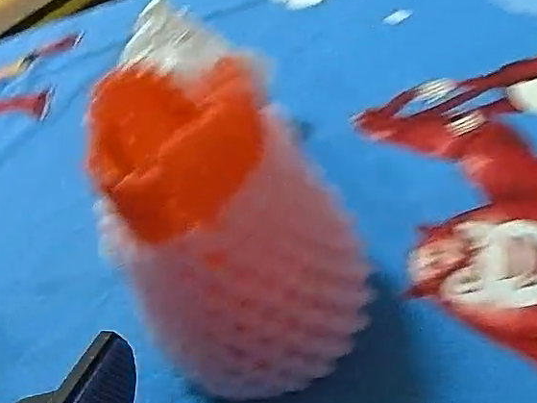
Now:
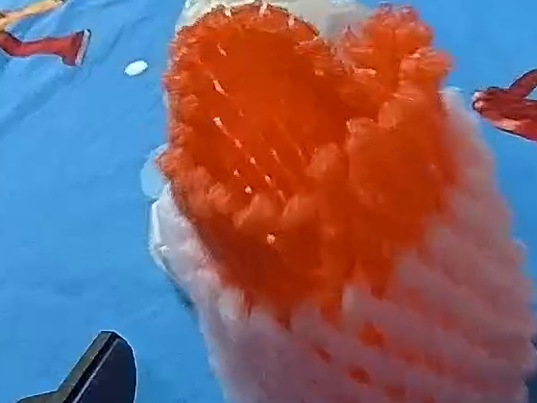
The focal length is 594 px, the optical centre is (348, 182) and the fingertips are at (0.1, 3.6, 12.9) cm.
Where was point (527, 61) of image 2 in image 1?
[405, 83]
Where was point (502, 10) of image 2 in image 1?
[391, 43]
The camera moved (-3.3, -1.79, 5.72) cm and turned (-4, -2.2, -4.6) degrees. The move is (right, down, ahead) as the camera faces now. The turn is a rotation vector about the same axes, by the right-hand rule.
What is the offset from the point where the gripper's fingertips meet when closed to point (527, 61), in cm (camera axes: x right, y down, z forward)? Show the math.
Same point in image 1: (405, 83)
Lens distortion: too large to triangulate
Depth by eye ≈ 25.2 cm
Right of the camera ≈ 8.0 cm
Down from the camera ≈ -5.4 cm
Offset = (right, down, depth) − fingertips = (8.0, -5.4, 25.2) − (0.1, 3.6, 12.9) = (7.9, -9.0, 12.3) cm
Would the fingertips close on that exact spot? no
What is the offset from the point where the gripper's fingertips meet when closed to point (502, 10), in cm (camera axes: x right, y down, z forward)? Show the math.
Same point in image 1: (391, 43)
Lens distortion: too large to triangulate
Depth by eye ≈ 28.8 cm
Right of the camera ≈ 7.9 cm
Down from the camera ≈ -8.8 cm
Offset = (right, down, depth) − fingertips = (7.9, -8.8, 28.8) − (0.1, 3.6, 12.9) = (7.8, -12.4, 15.9) cm
Would the fingertips close on that exact spot? no
